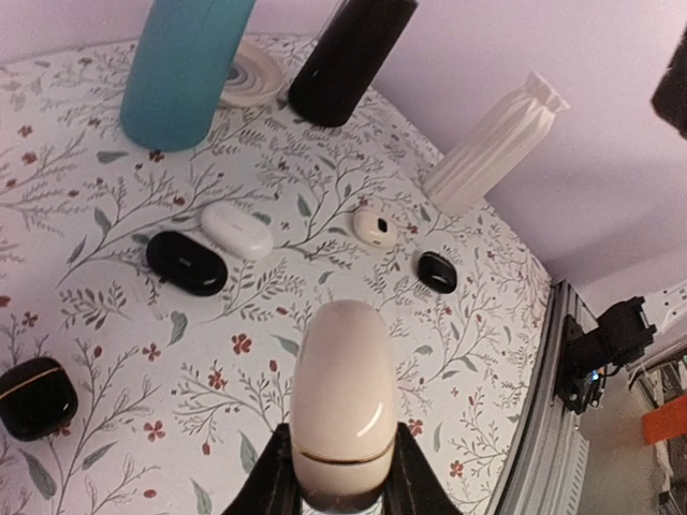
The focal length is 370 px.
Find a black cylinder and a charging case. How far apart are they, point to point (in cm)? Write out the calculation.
Black cylinder: at (350, 60), depth ≈ 41.3 cm
Charging case: at (374, 226), depth ≈ 38.6 cm
Gap in the image plane ≈ 21.3 cm
Depth gap = 41.3 - 38.6 = 2.7 cm
Total distance = √(gap in the image plane² + depth gap²) = √(21.3² + 2.7²) = 21.5 cm
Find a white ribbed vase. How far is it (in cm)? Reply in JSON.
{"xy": [495, 145], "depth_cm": 43.6}
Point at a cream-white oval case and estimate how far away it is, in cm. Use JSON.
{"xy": [344, 397], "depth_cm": 6.4}
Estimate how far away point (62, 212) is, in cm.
23.5
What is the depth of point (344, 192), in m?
0.430
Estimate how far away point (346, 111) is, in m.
0.481
